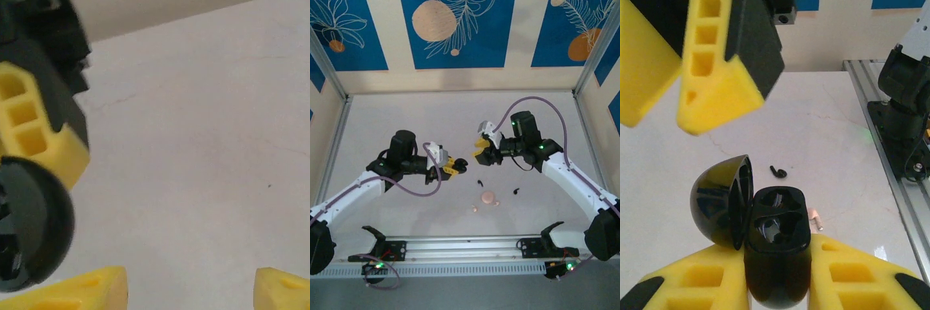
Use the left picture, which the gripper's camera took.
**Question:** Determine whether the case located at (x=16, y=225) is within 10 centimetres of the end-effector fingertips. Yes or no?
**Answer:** Yes.

